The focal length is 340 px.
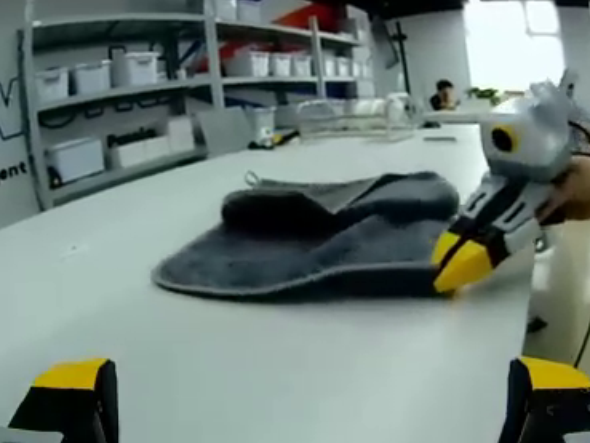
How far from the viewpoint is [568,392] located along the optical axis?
0.203 ft

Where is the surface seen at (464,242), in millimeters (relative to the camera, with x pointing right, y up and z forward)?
(139, -17, 254)

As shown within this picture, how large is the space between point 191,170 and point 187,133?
65.52 inches

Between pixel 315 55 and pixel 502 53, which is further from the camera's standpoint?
pixel 502 53

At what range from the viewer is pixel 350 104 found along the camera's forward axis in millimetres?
1264

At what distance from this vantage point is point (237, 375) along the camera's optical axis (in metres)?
0.204

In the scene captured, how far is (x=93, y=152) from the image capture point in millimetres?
2106

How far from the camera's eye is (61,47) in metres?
1.956

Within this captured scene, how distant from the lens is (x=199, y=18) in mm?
2297

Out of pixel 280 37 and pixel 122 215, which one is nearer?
pixel 122 215

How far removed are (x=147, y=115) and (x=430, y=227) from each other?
2959 millimetres

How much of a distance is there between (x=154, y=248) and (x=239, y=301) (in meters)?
0.210

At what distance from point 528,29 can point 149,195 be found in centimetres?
602.3

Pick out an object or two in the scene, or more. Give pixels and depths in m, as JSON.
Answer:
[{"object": "white desk", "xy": [192, 378], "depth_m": 0.202}, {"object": "grey towel", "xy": [328, 242], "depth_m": 0.363}]

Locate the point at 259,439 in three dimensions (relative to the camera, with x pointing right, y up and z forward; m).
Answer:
(-0.020, -0.115, 0.153)

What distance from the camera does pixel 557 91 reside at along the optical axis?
7.84 inches

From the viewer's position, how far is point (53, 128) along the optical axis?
208.2 cm

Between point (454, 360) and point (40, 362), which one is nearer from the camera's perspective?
point (454, 360)
